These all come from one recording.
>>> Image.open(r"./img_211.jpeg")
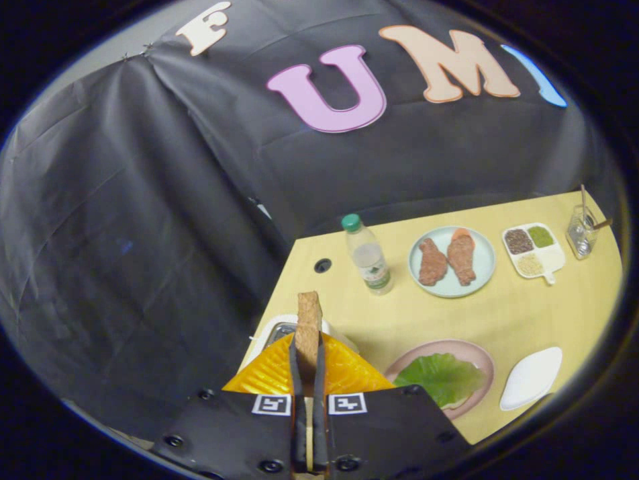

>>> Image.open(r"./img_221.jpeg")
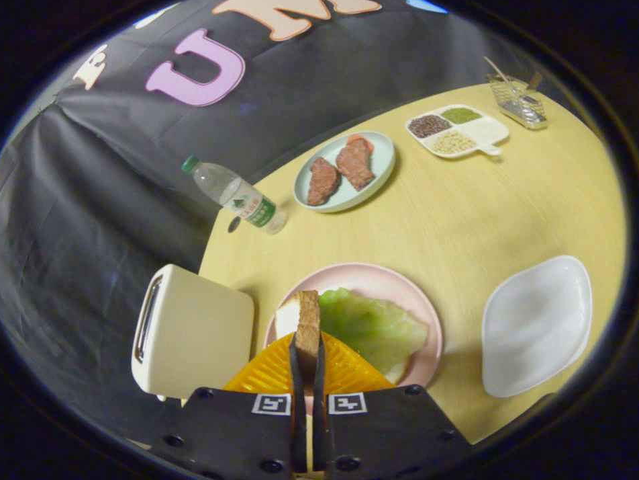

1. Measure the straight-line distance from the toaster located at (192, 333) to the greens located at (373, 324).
about 0.228 metres
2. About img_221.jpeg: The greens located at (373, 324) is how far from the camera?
about 0.190 metres
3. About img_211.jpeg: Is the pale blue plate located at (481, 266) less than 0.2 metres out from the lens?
no
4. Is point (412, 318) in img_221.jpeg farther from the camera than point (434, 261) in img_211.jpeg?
no
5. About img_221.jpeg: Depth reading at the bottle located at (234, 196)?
about 0.341 metres
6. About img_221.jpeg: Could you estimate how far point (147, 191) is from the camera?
about 0.592 metres
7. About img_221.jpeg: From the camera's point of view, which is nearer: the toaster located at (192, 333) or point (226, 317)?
the toaster located at (192, 333)
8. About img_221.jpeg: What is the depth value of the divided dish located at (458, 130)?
about 0.256 metres
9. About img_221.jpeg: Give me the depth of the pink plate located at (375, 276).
about 0.234 metres
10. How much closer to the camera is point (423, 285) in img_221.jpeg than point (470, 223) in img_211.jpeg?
0.277 metres
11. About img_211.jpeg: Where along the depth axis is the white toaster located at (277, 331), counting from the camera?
about 0.317 metres
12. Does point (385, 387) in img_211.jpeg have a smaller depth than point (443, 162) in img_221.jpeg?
yes
